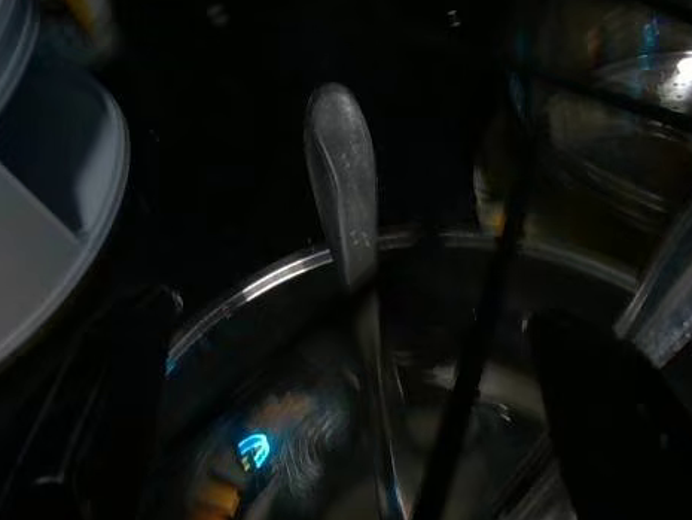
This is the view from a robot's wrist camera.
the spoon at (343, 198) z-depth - 16.2 centimeters
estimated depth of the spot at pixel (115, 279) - 29.9 centimeters
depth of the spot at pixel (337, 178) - 16.3 centimeters
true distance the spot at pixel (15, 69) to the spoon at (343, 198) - 17.2 centimeters
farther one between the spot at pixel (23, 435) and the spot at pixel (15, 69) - the spot at pixel (15, 69)
